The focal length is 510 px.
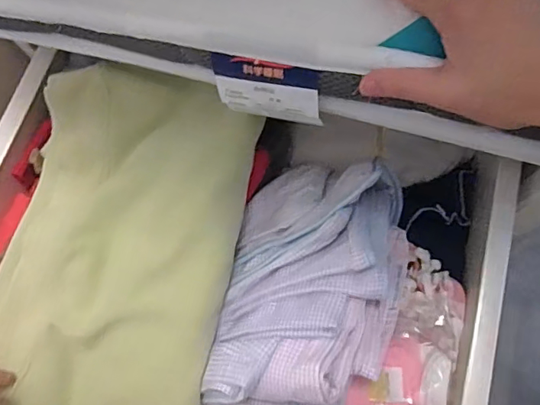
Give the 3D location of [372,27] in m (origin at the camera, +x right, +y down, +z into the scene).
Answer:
(0.063, -0.108, 0.300)

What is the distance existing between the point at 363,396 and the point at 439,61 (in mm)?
273

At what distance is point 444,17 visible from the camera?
0.901 feet

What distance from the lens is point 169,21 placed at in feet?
1.06

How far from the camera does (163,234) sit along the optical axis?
39.9 cm

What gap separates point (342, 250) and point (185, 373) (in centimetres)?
14.9

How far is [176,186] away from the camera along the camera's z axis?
402mm

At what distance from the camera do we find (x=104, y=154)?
44.3cm

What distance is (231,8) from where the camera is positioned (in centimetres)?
31.8

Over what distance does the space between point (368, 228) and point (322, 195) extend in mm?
58

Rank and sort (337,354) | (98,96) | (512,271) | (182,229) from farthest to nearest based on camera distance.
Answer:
1. (512,271)
2. (98,96)
3. (182,229)
4. (337,354)

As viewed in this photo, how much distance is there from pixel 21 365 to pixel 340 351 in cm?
24.3

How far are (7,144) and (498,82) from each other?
409 mm

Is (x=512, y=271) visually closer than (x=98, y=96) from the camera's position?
No

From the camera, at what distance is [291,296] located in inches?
15.33

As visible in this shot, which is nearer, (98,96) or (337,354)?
(337,354)

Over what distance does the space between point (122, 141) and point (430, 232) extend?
0.30 meters

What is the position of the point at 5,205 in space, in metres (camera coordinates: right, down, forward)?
(-0.233, 0.001, 0.471)

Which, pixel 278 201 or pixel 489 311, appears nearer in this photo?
pixel 489 311

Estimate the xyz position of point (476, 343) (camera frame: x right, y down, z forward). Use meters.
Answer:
(0.161, 0.108, 0.393)

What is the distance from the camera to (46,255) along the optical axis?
1.407 feet

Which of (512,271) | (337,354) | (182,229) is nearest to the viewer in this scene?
(337,354)

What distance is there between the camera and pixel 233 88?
13.35 inches
